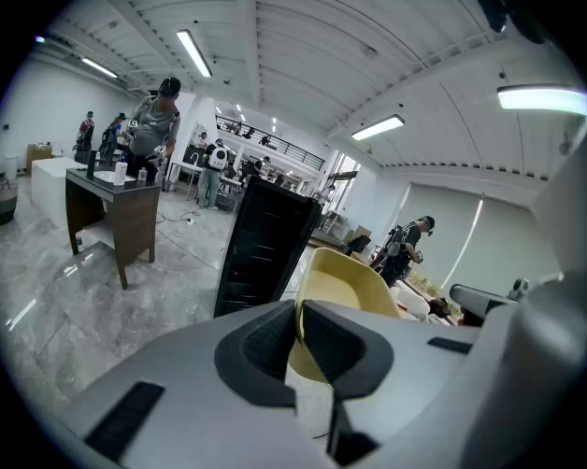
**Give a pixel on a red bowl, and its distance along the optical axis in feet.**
I can't find the red bowl in this picture.

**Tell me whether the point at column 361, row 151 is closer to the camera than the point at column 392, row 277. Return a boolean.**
False

